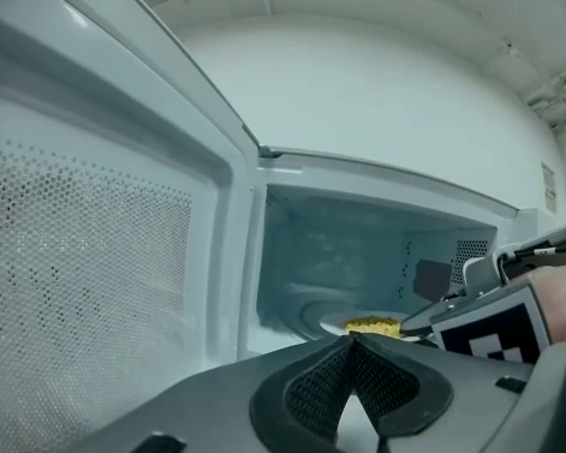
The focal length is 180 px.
Q1. From where the camera is, is pixel column 234, row 228 the more distant one compared to pixel column 283, row 267? Reply YES or NO.
A1. NO.

Q2. From where the camera is, is pixel column 438, row 276 the more distant one compared to pixel column 283, row 333? Reply YES or NO.
A2. YES.

Q3. From where the camera is, is pixel column 429, row 284 the more distant one compared to pixel column 416, row 207? Reply YES or NO.
A3. YES.

Q4. Give me the depth of pixel column 403, row 196.
A4. About 158 mm.

Q5. how far between pixel column 283, row 333 and pixel column 416, row 207
A5. About 219 mm.

